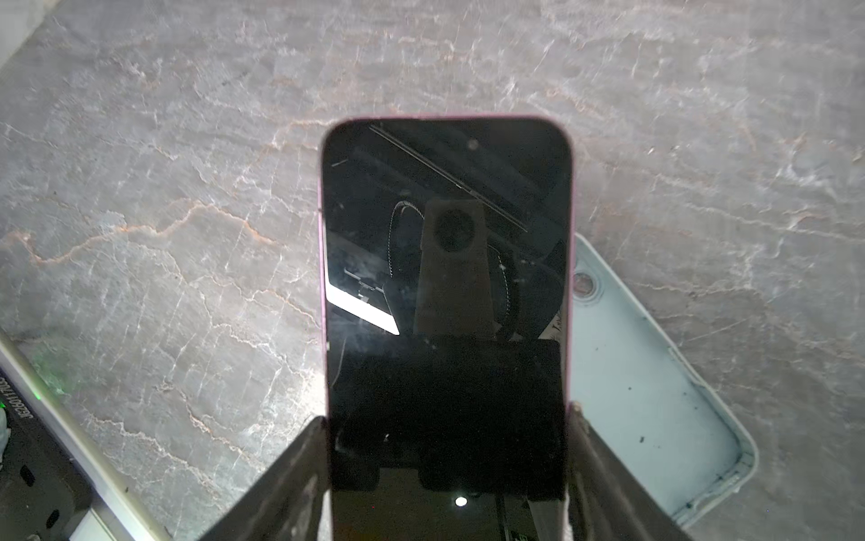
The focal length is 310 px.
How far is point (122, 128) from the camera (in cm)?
27.1
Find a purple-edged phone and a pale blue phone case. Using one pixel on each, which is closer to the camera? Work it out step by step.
Purple-edged phone: at (445, 281), depth ≈ 8.4 cm
Pale blue phone case: at (656, 398), depth ≈ 17.4 cm
Comparison: 8.4 < 17.4
Closer: purple-edged phone
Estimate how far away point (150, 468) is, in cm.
20.5
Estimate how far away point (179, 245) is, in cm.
23.8
